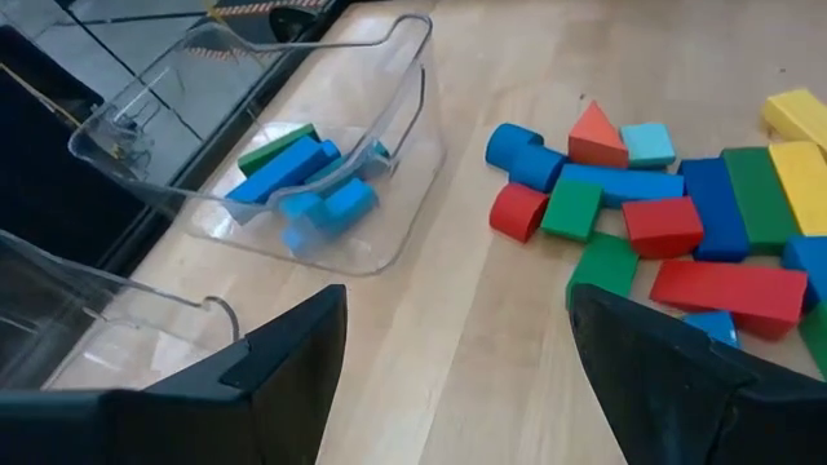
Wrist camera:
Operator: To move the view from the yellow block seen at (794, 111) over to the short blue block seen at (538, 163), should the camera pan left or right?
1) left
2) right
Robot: 1
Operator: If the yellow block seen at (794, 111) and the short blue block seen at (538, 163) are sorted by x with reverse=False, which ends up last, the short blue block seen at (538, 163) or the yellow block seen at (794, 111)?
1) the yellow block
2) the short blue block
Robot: 1
